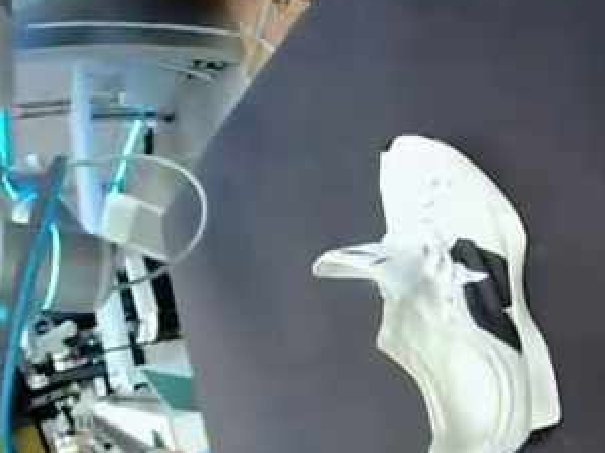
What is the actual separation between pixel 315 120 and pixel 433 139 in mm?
193

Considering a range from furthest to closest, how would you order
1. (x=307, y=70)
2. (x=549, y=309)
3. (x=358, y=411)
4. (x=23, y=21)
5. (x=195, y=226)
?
1. (x=23, y=21)
2. (x=195, y=226)
3. (x=307, y=70)
4. (x=358, y=411)
5. (x=549, y=309)

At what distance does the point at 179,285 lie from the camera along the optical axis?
105.6 centimetres

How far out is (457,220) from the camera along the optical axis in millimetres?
328

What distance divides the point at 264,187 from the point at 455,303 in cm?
43.8

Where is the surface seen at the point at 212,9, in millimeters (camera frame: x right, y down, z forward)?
(-406, -1152, 2011)

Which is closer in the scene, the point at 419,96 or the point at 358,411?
the point at 419,96

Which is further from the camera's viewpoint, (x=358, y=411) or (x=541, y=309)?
(x=358, y=411)

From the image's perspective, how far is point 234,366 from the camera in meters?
0.821

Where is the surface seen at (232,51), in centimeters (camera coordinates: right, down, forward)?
(-32.3, -92.3, 210.3)

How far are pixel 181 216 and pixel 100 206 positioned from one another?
4.638ft

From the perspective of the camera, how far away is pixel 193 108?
2.845 metres

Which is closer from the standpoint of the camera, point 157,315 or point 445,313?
point 445,313

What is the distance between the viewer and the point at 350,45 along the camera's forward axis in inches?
19.36

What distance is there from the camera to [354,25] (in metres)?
0.479

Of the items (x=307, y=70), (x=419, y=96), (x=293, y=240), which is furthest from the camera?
(x=293, y=240)

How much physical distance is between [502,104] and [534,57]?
5.5 cm

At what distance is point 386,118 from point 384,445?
1.257ft

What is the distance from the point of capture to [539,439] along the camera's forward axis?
0.309 meters

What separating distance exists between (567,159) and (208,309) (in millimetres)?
789

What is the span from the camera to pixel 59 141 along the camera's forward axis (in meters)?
3.754

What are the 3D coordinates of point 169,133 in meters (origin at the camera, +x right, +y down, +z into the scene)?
(-1.033, -0.779, 3.301)

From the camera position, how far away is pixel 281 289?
0.664 meters
